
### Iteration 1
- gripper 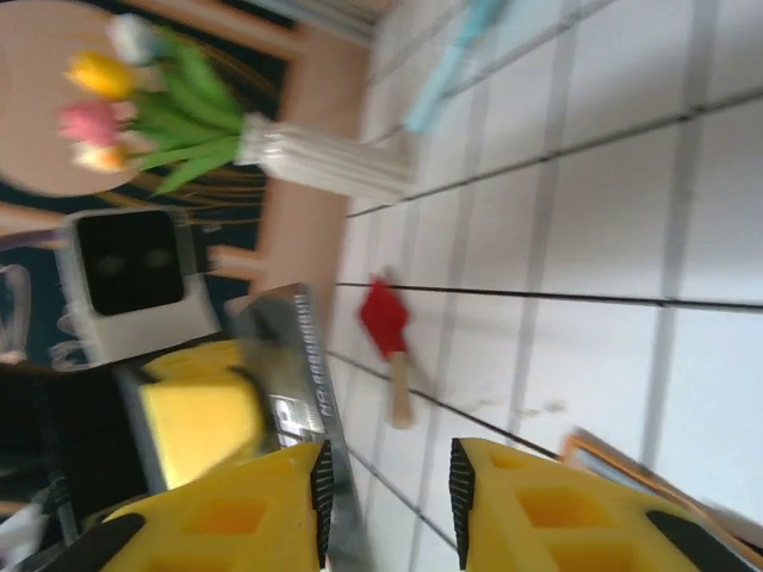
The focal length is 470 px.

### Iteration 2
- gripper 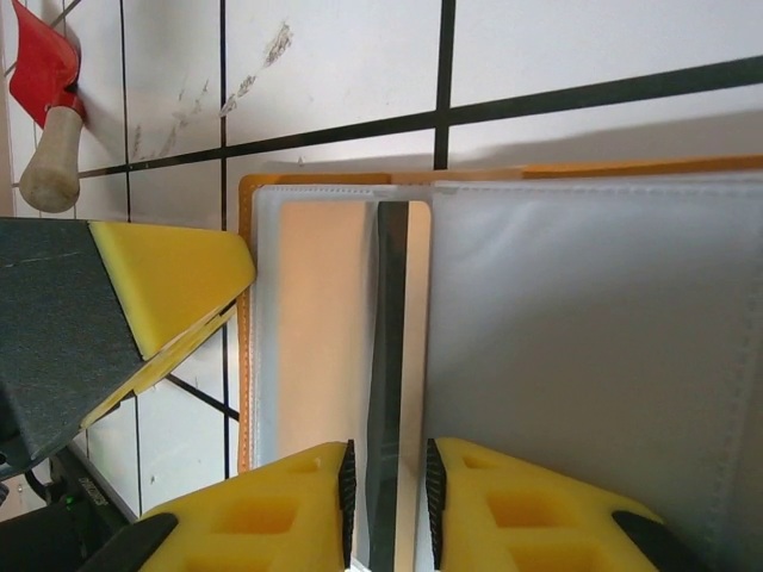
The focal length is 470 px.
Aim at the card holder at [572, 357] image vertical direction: up
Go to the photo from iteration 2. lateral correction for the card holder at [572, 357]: right
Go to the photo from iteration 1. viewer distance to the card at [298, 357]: 10.6 centimetres
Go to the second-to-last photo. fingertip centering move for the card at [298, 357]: 2.1 centimetres left and 1.1 centimetres up
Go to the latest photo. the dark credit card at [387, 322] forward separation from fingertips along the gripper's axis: 2.4 centimetres
